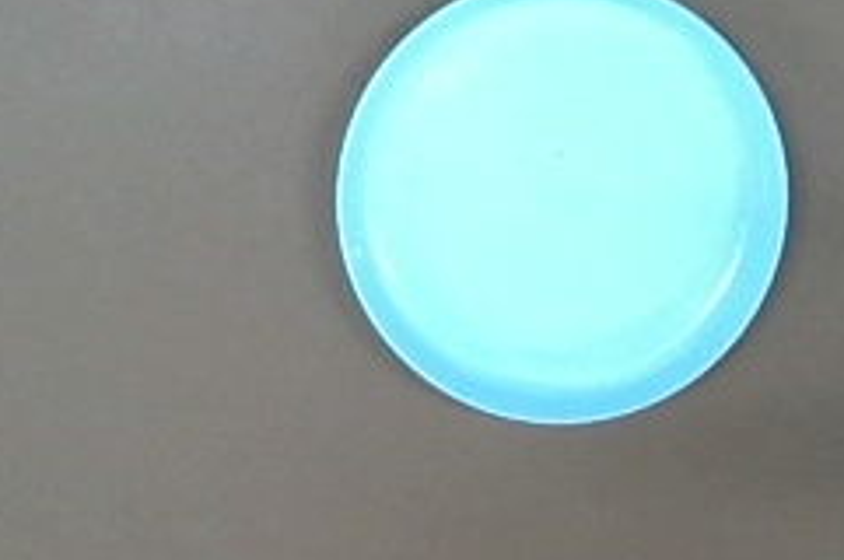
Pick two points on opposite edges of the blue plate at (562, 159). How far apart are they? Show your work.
True size: about 18.5 cm
Edges: (337, 197), (786, 197)
Size in the image = 786 - 337 = 449 px
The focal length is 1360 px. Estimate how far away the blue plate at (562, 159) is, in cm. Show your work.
Distance = focal length * true size / size in the image = 1360 * 18.5 / 449 = 56.0 cm
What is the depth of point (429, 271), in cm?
57.7
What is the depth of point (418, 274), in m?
0.577
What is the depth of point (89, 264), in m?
0.586
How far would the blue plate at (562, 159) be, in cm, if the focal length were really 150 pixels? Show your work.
Distance = focal length * true size / size in the image = 150 * 18.5 / 449 = 6.2 cm
